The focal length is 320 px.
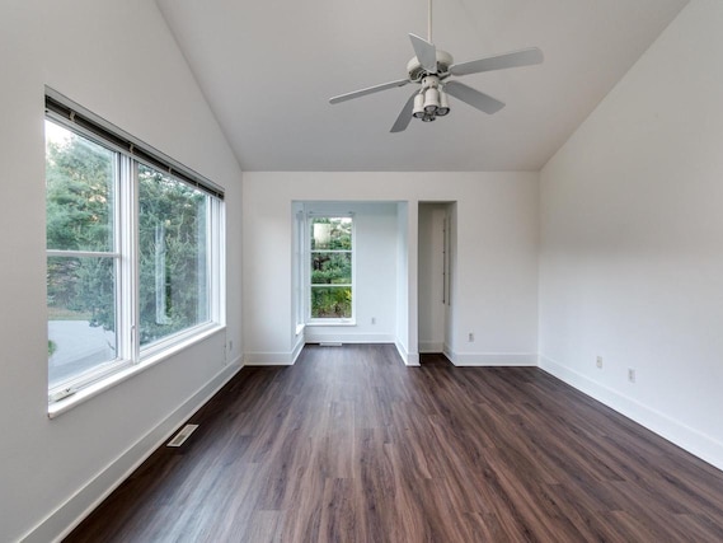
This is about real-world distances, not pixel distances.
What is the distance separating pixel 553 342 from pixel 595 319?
769 millimetres

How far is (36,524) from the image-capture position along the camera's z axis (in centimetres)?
140

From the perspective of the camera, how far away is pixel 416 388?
11.5 ft

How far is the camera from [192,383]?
2.85 m

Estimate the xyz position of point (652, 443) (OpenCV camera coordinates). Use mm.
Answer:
(2192, 1295, 2488)

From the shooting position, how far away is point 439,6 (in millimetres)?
2491

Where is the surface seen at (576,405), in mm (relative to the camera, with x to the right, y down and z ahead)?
(2054, 1279, 3140)

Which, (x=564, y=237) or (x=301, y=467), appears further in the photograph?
(x=564, y=237)

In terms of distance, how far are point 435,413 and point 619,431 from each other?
4.73ft

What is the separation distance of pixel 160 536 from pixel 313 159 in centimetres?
362

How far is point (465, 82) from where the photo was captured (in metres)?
3.04

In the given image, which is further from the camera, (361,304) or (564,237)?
(361,304)

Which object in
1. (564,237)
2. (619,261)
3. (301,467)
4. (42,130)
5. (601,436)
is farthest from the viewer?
(564,237)

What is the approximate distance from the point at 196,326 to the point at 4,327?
1.93m

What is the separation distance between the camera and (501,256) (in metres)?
4.31

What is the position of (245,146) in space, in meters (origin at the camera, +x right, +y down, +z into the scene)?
(-1.36, -1.45, 3.71)

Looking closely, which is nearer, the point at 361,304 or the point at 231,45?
the point at 231,45

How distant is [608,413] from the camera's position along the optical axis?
2967 mm

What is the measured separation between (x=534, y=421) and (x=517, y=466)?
77cm

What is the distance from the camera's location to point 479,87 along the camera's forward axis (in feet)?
10.1

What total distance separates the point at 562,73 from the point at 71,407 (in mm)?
4340

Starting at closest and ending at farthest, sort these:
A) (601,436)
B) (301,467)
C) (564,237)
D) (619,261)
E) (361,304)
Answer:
(301,467) → (601,436) → (619,261) → (564,237) → (361,304)

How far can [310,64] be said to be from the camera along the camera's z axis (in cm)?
283
